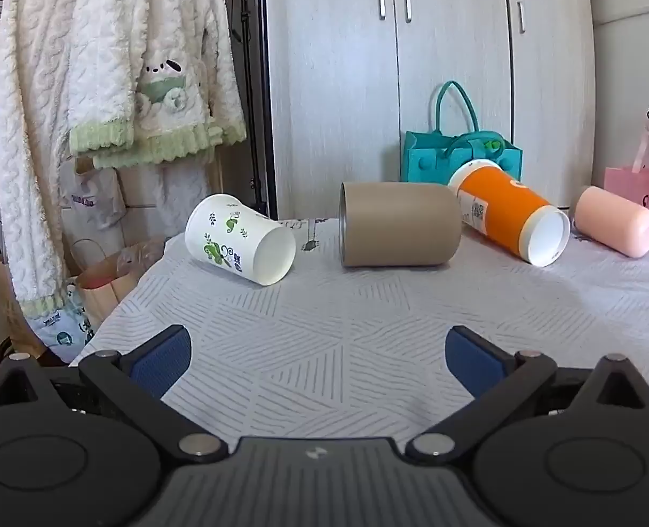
1. the point at 493,328 further than 0.47 m from cam
(Y/N)
N
2. what is distance between the point at 493,328 and the point at 428,6
0.974 m
3. Looking at this photo, what's the depth of the point at 342,261?
0.368 m
4. Calculate the distance from the point at 449,242 to the point at 342,261.
0.099 m
5. Taking the point at 96,74 as the closer one, how much farther is the point at 15,214?
0.116 m
6. The point at 179,304 closer than 0.1 m to the lens? (Y/N)
N
7. From where this photo was taken, how far away is the point at 449,242?
0.337 m
